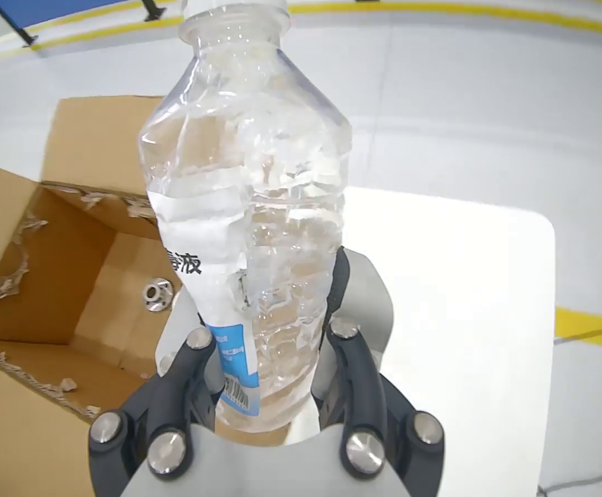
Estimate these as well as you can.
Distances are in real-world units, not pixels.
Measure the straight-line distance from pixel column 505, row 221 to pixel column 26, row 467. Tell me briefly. About 630 mm.
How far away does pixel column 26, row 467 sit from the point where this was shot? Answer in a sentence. The depth is 205 mm.
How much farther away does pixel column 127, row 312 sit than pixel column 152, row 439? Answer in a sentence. My estimate is 362 mm.
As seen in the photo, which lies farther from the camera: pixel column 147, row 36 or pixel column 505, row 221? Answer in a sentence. Pixel column 147, row 36 is more distant.
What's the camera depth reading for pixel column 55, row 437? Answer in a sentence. I'd say 216 mm.
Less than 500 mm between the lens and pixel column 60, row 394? Yes.
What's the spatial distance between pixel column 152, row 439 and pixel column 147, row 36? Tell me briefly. Approximately 2454 mm.
